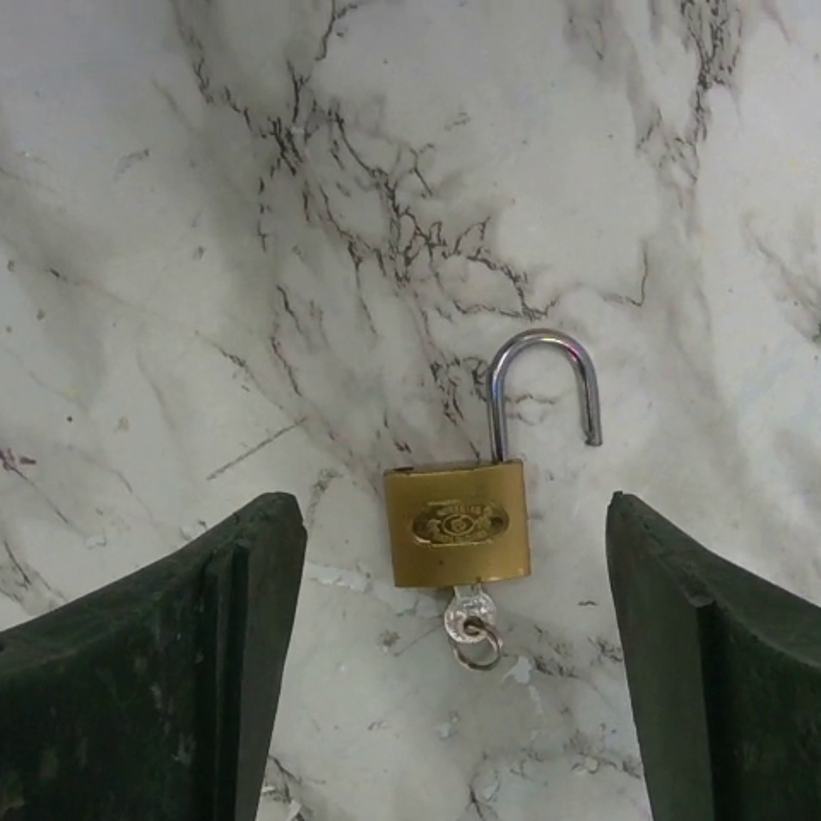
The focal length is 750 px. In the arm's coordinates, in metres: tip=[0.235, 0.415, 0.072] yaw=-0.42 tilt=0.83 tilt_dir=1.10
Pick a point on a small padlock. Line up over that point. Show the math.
Small padlock: at (455, 503)
Going straight down, the gripper lands at: (450, 480)
Offset right in the image ≈ 0.002 m
Offset up in the image ≈ -0.006 m
Image right, in the arm's axes = (cos(yaw), sin(yaw)) = (cos(-0.42), sin(-0.42)) = (0.913, -0.408)
Image up, in the arm's axes = (-sin(yaw), cos(yaw)) = (0.408, 0.913)
Move = offset right × image right + offset up × image up = 0.002 × (0.913, -0.408) + (-0.006) × (0.408, 0.913) = (-0.001, -0.006) m
Target = tip + move = (0.235, 0.415) + (-0.001, -0.006) = (0.234, 0.409) m
Length of the move = √((-0.001)² + (-0.006)²) = 0.006 m
Already lined up (within 0.02 m)? 0.006 < 0.02, so yes
